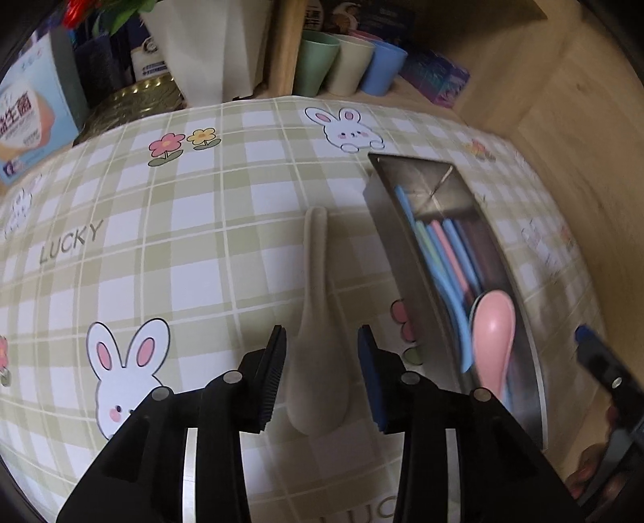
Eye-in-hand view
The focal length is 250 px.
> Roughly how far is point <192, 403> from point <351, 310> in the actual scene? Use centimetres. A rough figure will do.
The distance is about 11cm.
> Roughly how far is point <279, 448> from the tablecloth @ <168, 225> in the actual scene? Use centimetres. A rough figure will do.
The distance is about 17cm.
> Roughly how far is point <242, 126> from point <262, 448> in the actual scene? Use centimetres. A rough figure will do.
The distance is about 28cm.
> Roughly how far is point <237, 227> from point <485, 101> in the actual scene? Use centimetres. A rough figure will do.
The distance is about 54cm.
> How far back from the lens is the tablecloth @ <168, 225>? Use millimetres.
The camera is 160mm from the tablecloth @ <168, 225>.
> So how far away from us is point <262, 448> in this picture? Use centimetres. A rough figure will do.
Depth: 11cm.
